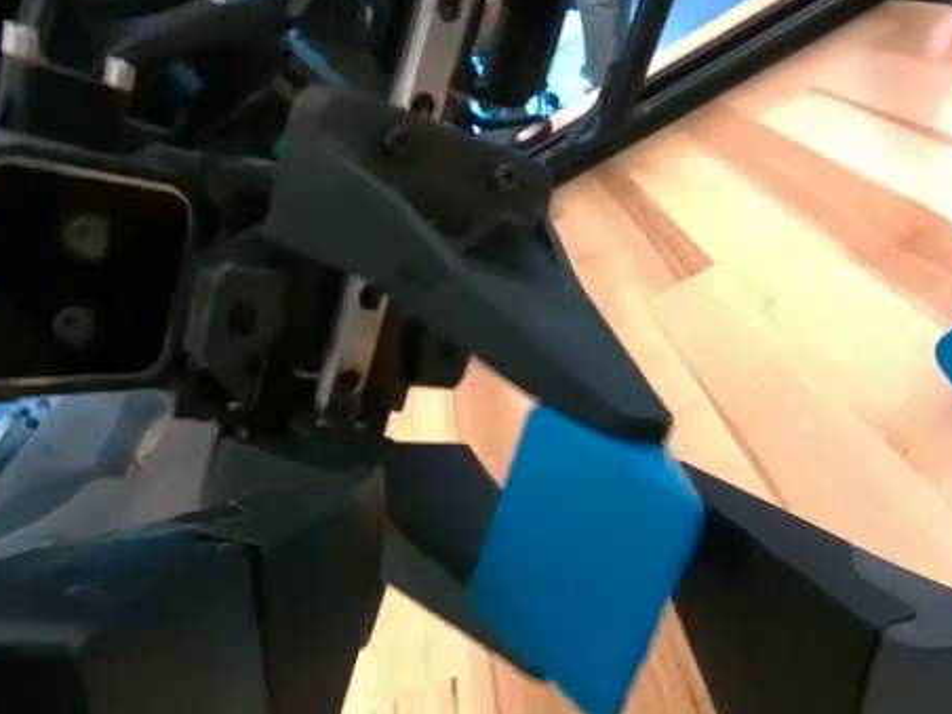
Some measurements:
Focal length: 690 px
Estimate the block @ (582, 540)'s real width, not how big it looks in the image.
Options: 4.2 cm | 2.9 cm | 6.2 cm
2.9 cm
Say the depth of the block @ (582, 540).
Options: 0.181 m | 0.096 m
0.096 m
